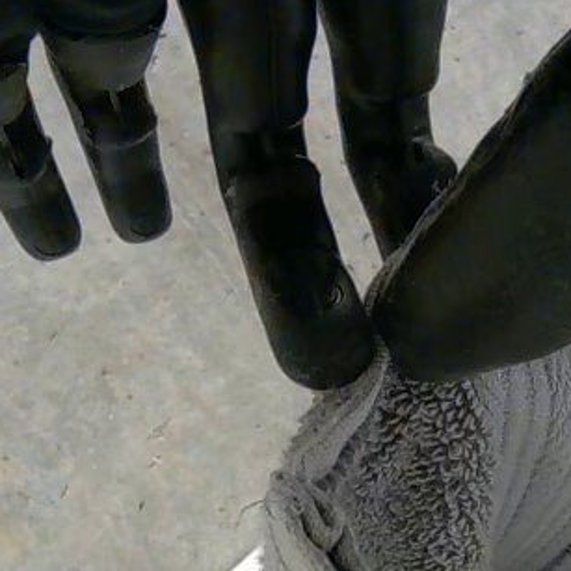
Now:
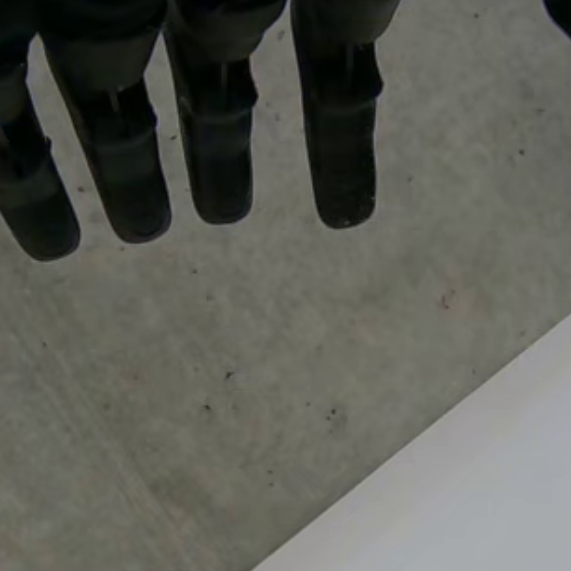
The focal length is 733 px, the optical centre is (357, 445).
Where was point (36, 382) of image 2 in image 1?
[199, 248]
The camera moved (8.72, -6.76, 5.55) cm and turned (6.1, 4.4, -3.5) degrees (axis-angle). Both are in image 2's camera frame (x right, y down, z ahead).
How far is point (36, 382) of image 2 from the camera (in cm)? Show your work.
In image 1: (199, 248)
Lens distortion: small
With the camera's turn undone = (199, 248) rotated by (-6.1, -4.4, 3.5) degrees = (153, 316)
Shift in x = 153 - 36 = 117 px
Pixels from centre = 153 - 357 = -204 px
Depth = (focal length × move right - pixels from centre × move ahead) / shift = (733 × 8.72 - (-204) × 5.55) / 117 = (6391.76 - (-1132.2)) / 117 = 7523.96 / 117 = 64.3 cm
